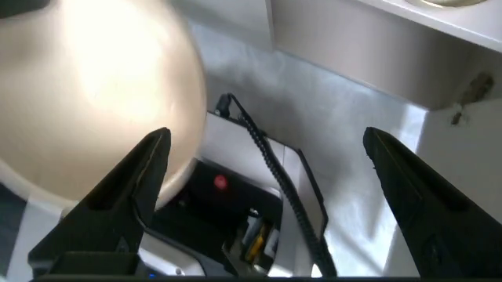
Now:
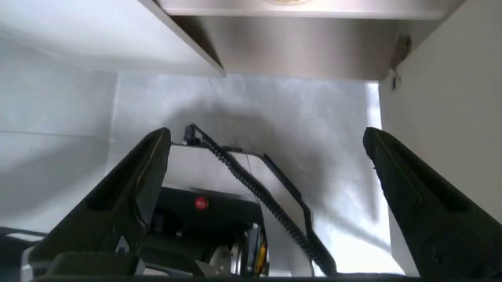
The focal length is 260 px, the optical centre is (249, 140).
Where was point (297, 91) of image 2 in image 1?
[336, 90]
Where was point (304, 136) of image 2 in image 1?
[329, 138]
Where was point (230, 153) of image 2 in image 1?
[266, 138]
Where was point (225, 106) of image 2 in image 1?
[256, 82]
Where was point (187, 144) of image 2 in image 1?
[220, 115]
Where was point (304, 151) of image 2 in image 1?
[324, 153]
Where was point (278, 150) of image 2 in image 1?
[298, 143]
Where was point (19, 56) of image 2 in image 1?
out of view
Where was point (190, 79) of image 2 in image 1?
[227, 41]
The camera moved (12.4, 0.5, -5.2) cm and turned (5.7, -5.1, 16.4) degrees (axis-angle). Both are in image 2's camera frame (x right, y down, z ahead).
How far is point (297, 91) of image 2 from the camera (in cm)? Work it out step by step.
In image 1: (336, 90)
Lens distortion: small
Corrected for the turn = (336, 90) rotated by (-5.7, 5.1, -16.4) degrees = (346, 89)
Shift in x = 346 - 297 = 49 px
Pixels from centre = 346 - 249 = 97 px
Depth = (focal length · move right - pixels from centre · move ahead) / shift = (260 · 12.4 - 97 · (-5.2)) / 49 = (3224 - (-504.4)) / 49 = 3728.4 / 49 = 76.1 cm
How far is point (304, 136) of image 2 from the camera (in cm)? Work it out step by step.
In image 1: (329, 138)
Lens distortion: small
Corrected for the turn = (329, 138) rotated by (-5.7, 5.1, -16.4) degrees = (355, 137)
Shift in x = 355 - 304 = 51 px
Pixels from centre = 355 - 249 = 106 px
Depth = (focal length · move right - pixels from centre · move ahead) / shift = (260 · 12.4 - 106 · (-5.2)) / 51 = (3224 - (-551.2)) / 51 = 3775.2 / 51 = 74.0 cm
